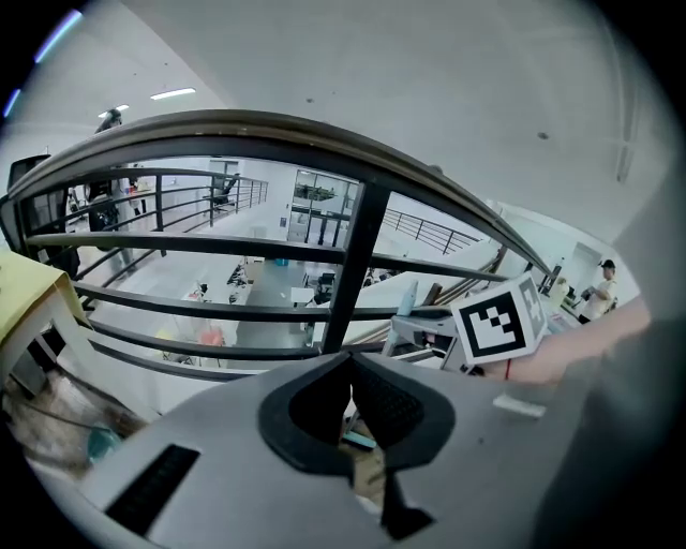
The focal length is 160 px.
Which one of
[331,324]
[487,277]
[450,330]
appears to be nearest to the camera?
[450,330]

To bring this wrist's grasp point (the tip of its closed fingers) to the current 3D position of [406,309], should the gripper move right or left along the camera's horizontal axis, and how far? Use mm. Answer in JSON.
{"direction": "right", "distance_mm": 88}

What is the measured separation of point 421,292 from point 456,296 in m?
0.900

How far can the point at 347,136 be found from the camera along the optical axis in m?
0.223

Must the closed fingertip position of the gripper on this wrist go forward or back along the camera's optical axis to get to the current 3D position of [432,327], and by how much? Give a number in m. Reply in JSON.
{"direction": "forward", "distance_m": 0.077}

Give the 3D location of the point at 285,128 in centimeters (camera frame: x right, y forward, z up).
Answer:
(-9.3, 19.2, 22.7)

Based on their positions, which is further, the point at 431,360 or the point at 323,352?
the point at 431,360

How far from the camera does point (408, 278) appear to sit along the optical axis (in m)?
2.652

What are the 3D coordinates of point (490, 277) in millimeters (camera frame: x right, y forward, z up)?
(682, 619, -13)

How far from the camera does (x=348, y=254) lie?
1.133 feet

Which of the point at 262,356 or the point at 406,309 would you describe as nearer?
the point at 406,309

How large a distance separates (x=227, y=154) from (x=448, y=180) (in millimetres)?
445

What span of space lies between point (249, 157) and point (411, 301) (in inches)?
13.77

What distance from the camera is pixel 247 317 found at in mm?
362

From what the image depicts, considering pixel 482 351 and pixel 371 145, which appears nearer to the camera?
pixel 482 351

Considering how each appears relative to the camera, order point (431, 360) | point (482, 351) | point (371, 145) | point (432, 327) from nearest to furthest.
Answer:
point (482, 351), point (432, 327), point (371, 145), point (431, 360)

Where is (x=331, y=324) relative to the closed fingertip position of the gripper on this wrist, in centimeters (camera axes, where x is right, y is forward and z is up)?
(-4.7, 32.8, -8.5)

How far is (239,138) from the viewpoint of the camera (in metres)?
0.181

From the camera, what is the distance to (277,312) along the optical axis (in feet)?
1.258

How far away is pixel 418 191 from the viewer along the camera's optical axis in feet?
1.011

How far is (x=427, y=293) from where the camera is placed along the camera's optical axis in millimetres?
2779

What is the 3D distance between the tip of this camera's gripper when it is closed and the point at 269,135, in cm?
30.6

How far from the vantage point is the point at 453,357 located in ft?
0.478

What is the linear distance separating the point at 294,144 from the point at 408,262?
36.6 cm

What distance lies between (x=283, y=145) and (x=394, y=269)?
0.358 m

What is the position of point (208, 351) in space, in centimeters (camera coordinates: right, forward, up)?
(-42.5, 38.6, -23.8)

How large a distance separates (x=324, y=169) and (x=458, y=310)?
286 mm
